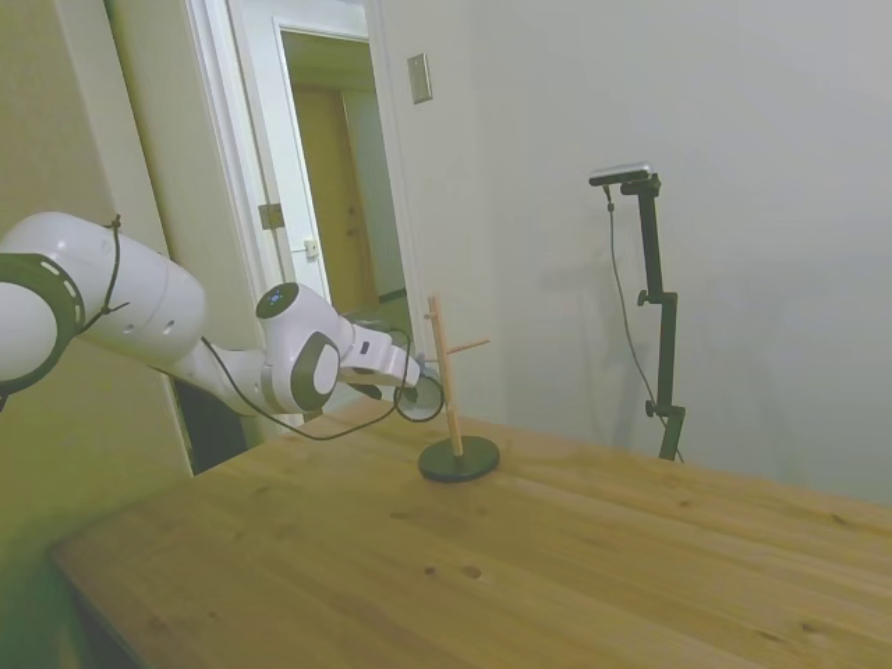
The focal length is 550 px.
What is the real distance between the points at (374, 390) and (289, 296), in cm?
33.4
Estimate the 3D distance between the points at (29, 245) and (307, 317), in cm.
33.5
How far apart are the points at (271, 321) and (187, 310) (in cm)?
17.3
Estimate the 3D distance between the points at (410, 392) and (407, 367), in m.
0.104
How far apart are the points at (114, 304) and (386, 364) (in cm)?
41.1
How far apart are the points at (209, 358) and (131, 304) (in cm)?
23.1
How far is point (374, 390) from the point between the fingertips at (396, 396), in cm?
4.4
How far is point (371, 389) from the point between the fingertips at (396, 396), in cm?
4.8
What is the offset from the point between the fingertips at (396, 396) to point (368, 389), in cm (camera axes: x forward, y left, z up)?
-0.9, 5.0, 1.4
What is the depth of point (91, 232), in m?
0.487
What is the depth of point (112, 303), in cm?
49.3
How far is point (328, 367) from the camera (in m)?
0.752
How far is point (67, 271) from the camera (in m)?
0.461
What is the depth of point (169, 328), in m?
0.543
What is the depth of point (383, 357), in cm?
82.6
